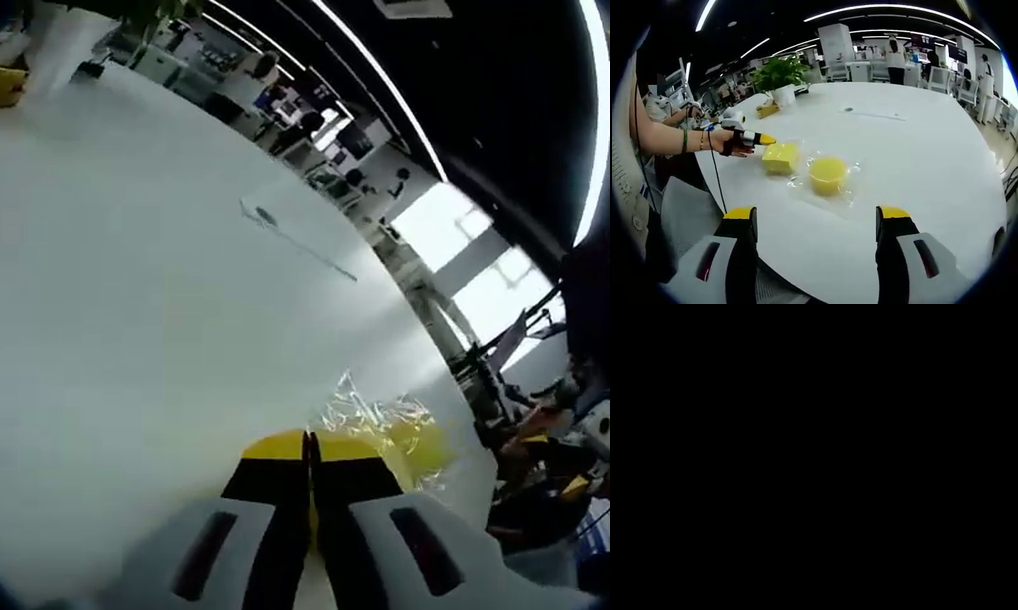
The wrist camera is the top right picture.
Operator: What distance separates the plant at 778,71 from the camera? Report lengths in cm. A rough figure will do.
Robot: about 66 centimeters
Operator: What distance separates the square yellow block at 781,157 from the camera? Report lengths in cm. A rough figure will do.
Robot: about 33 centimeters
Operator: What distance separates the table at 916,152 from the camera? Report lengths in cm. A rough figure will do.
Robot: about 29 centimeters
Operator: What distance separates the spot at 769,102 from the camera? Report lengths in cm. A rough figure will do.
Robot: about 74 centimeters
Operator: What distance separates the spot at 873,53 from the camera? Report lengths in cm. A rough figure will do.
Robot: about 406 centimeters
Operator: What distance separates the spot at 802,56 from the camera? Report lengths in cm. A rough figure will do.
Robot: about 468 centimeters
